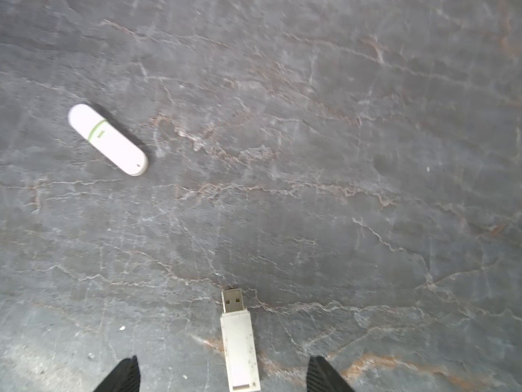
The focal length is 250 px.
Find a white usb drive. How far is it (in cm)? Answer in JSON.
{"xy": [239, 341], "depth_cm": 14.6}
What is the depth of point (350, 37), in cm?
17.6
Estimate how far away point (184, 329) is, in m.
0.155
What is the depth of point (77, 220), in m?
0.164
